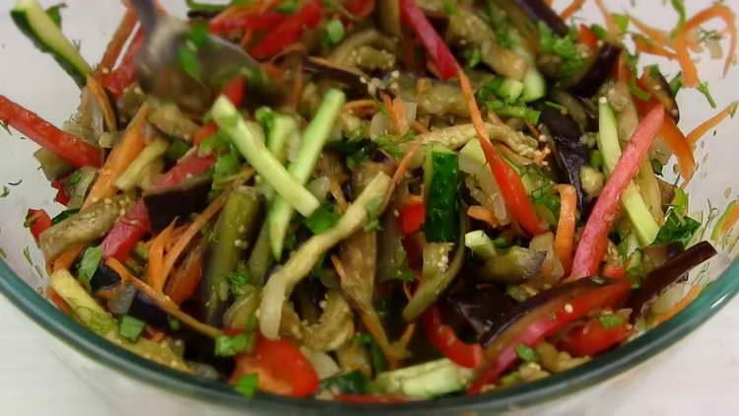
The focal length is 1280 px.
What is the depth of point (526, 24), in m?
0.486
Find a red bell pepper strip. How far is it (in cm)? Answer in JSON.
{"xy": [613, 196], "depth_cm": 43.6}
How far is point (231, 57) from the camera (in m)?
0.415
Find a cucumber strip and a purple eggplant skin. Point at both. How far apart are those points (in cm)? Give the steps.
Cucumber strip: pixel (304, 165), depth ~ 41.0 cm
Purple eggplant skin: pixel (538, 304), depth ~ 39.5 cm
Gap in the image plane ~ 8.5 cm
Depth gap = 41.0 - 39.5 = 1.5 cm
Distance = sqrt(gap in the image plane**2 + depth gap**2) = sqrt(8.5**2 + 1.5**2) = 8.6 cm
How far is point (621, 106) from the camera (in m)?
0.468
